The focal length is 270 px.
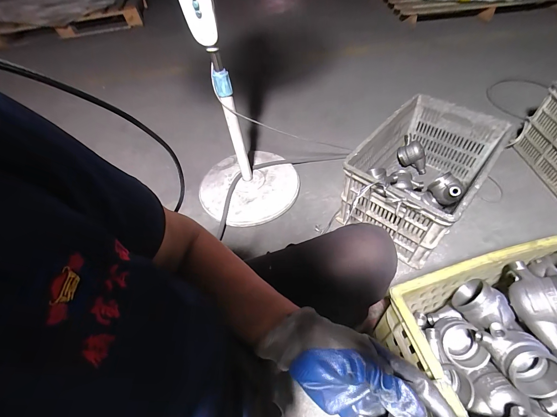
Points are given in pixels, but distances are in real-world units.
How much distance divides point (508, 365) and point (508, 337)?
0.151ft

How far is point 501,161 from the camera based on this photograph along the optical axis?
103.9 cm

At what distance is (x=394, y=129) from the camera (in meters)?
0.901

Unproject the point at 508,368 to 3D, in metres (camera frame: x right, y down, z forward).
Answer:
(0.390, 0.272, 0.450)

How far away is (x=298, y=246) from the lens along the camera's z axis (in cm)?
42.7

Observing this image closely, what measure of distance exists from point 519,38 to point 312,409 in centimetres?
164.1

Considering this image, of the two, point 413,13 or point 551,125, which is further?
point 413,13

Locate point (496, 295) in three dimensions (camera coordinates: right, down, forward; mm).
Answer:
(409, 163, 499)

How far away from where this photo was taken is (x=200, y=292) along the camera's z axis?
251 millimetres

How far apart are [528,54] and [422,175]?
78.2 cm

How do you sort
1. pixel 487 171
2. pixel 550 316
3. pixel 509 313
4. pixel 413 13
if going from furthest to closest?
pixel 413 13
pixel 487 171
pixel 509 313
pixel 550 316

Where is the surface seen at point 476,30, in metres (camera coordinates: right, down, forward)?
(0.911, -0.817, 1.231)

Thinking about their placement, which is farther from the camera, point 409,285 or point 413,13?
point 413,13

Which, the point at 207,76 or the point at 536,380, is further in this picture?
the point at 207,76

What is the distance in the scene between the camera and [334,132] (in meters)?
1.534

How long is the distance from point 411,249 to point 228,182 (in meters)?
0.666

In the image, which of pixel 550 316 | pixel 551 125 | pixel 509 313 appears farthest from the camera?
pixel 551 125

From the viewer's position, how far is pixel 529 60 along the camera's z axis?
1.167m

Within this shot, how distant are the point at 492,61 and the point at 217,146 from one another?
133.9 cm

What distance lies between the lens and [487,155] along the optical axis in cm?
86.4

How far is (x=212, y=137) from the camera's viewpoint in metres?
1.316

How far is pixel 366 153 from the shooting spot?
0.823 metres

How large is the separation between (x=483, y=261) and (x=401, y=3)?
63.38 inches
